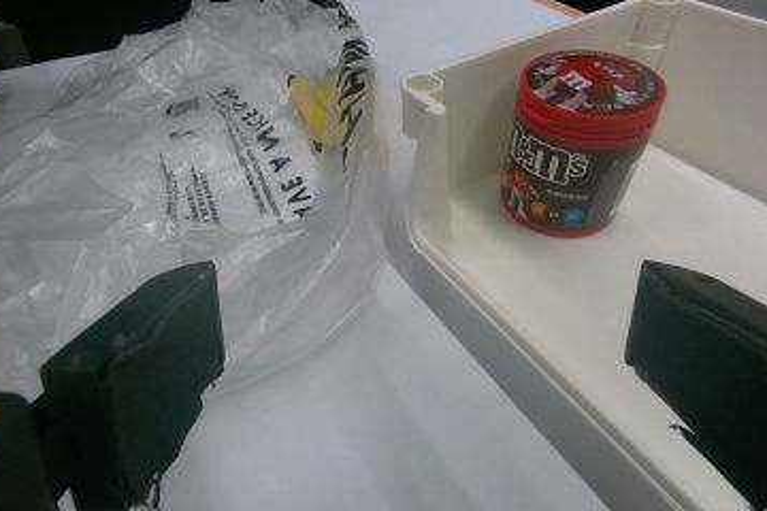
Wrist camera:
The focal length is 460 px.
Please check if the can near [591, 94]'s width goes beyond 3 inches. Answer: Nope.
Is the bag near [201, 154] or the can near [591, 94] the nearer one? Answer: can
